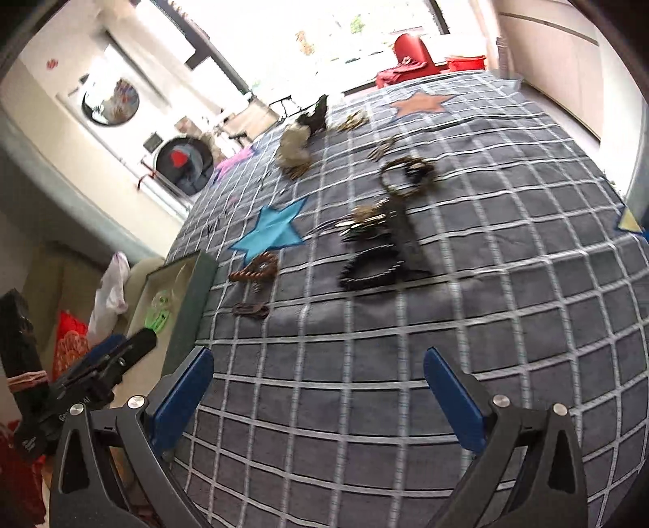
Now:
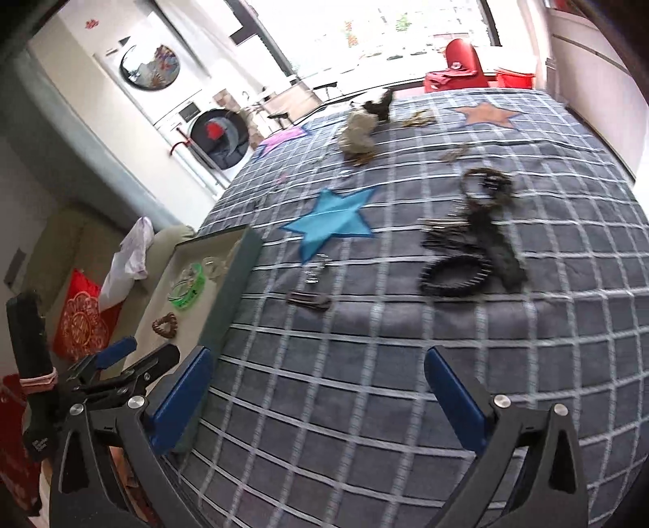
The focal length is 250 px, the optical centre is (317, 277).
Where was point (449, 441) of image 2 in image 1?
[380, 428]
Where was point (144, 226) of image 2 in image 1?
[119, 261]
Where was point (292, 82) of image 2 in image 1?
[249, 100]
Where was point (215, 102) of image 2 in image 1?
[177, 130]
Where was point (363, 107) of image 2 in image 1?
[297, 120]
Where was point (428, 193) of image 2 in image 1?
[353, 193]
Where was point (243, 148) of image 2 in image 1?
[209, 172]
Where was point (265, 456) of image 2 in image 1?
[227, 454]
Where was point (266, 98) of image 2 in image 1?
[225, 120]
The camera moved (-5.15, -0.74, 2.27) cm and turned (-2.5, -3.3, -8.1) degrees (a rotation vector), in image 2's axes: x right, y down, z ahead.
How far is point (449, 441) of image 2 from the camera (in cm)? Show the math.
Same point in image 1: (380, 428)
Lens distortion: too large to triangulate
Estimated depth ~ 12.2 cm
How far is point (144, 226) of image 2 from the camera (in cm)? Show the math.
Same point in image 1: (119, 261)
Lens distortion: too large to triangulate
Estimated depth ~ 61.3 cm
